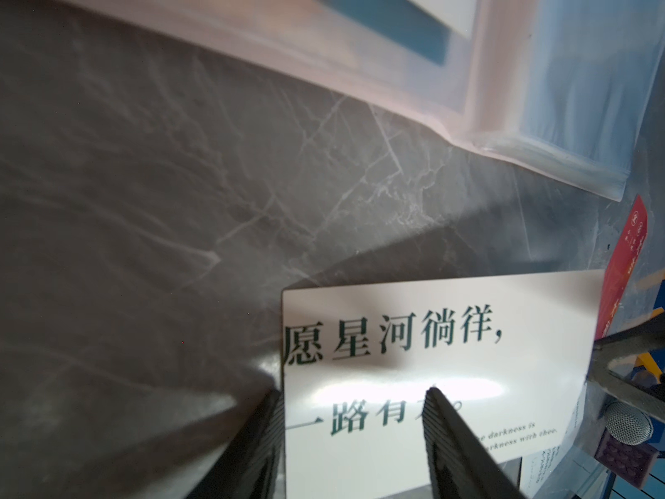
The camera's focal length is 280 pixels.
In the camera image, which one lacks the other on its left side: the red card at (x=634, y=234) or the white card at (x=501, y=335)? the white card
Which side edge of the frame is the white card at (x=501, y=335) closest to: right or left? right
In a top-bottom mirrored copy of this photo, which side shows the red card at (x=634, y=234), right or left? right
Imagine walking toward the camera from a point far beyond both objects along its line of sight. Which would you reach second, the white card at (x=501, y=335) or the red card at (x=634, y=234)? the white card
